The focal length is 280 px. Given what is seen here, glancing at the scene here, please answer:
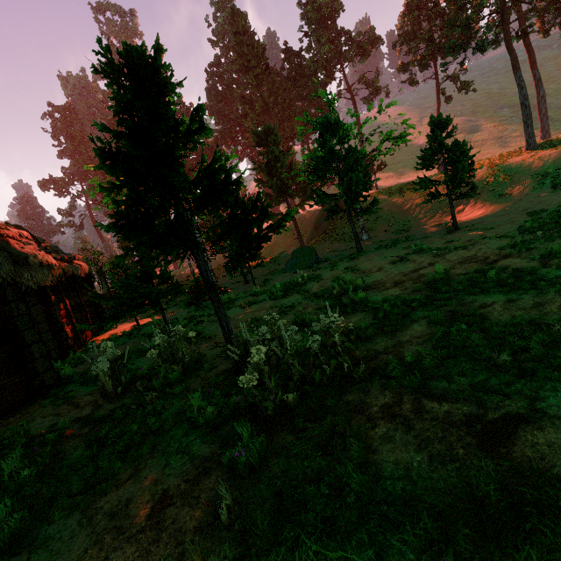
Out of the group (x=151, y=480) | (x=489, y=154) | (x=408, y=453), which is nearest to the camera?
(x=408, y=453)

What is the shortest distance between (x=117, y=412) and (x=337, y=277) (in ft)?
30.3

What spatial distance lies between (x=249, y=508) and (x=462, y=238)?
13631 mm

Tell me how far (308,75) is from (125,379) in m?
49.0

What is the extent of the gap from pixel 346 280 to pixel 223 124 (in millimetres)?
47635

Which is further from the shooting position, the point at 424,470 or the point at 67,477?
the point at 67,477

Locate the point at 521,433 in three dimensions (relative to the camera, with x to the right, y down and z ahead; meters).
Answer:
(2.16, 1.37, 2.52)

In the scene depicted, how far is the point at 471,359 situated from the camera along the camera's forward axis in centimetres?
369

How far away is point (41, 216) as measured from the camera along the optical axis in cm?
6612

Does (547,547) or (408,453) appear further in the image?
(408,453)

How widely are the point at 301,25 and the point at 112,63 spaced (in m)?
47.9

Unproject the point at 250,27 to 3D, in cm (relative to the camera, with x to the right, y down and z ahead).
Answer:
(-475, -3970, 4403)

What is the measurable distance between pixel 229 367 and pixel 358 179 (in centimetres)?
1386

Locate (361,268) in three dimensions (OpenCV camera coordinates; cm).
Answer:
(372, -54, 1288)

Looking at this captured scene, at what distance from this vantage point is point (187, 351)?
21.2 ft

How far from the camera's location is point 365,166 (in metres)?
17.3

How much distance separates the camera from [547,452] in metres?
2.28

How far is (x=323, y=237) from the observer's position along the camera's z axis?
3091cm

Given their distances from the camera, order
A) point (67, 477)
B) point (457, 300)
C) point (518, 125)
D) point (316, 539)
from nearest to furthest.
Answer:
point (316, 539), point (67, 477), point (457, 300), point (518, 125)

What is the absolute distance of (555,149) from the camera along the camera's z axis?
63.2 feet

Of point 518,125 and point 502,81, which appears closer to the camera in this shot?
point 518,125

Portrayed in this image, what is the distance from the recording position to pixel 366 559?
1.96m

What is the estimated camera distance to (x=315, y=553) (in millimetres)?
2057
